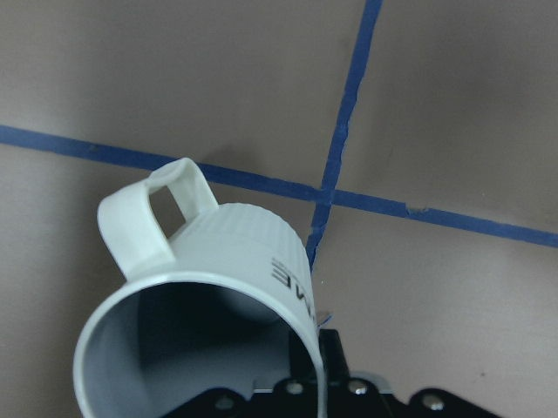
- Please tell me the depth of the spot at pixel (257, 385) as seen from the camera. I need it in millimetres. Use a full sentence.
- The camera is separated from the spot at pixel (257, 385) by 120 mm.
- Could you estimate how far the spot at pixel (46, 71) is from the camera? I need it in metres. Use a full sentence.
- The distance between the lens and the spot at pixel (46, 71) is 0.215 m.
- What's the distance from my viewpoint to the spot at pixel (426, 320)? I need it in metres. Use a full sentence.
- The spot at pixel (426, 320) appears at a camera distance of 0.283 m.
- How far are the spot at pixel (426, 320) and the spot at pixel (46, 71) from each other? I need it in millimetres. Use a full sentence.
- The estimated distance from the spot at pixel (46, 71) to the spot at pixel (426, 320) is 281 mm.
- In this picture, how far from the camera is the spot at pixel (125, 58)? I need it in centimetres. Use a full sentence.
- The spot at pixel (125, 58) has a depth from the camera of 22.0 cm.
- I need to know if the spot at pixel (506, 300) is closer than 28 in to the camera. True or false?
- True.
